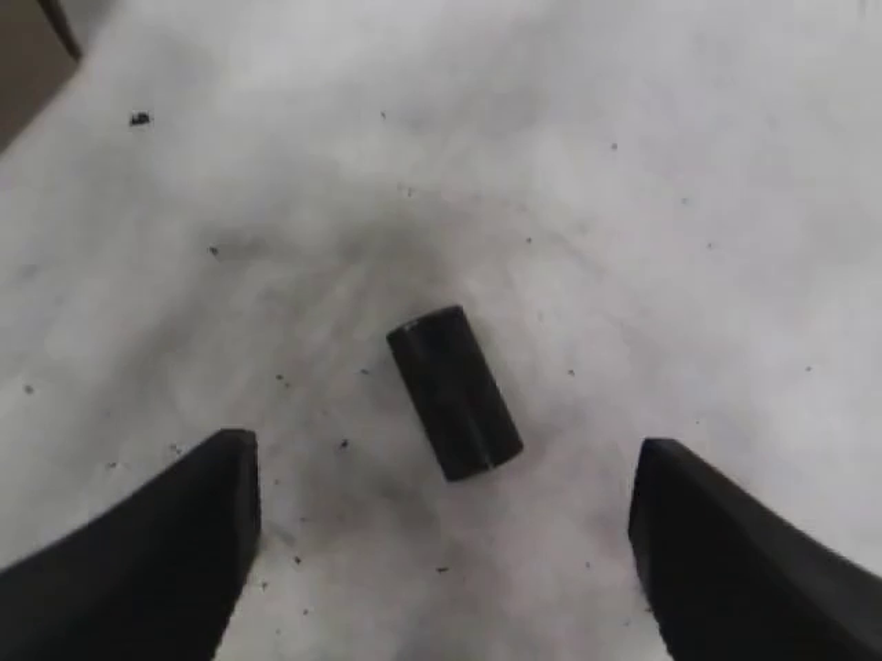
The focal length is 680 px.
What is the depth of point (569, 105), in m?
0.167
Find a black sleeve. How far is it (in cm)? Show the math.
Location: (455, 394)
Edge pixels: (420, 316), (488, 470)
Apparent size = √((488 − 420)² + (470 − 316)²) = 168 px
Real size ≈ 3.5 cm
Depth = focal length × real size ÷ apparent size = 680 × 3.5 ÷ 168 = 14.2 cm
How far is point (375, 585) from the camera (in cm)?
14.0
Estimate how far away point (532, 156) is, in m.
0.163
